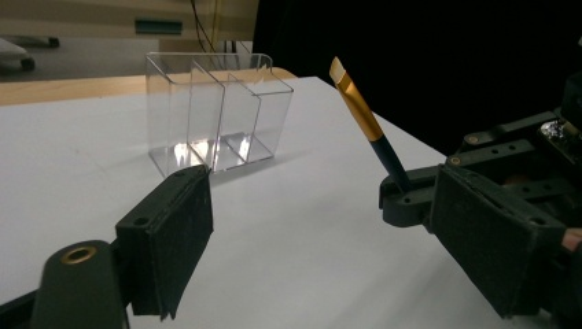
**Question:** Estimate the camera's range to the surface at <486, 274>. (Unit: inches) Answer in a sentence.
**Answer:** The distance between the lens and the surface at <486, 274> is 2.8 in.

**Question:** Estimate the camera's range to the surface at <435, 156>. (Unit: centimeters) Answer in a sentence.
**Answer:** Looking through the camera, the surface at <435, 156> is about 46.1 cm away.

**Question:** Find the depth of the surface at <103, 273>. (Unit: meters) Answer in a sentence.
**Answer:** The surface at <103, 273> appears at a camera distance of 0.056 m.

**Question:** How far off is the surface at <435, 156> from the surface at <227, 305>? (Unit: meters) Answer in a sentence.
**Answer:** The distance separating the surface at <227, 305> and the surface at <435, 156> is roughly 0.389 m.

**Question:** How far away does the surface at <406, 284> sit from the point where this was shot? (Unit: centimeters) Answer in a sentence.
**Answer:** The surface at <406, 284> sits 25.3 cm from the camera.

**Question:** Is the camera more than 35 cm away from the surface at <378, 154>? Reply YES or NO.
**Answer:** NO.

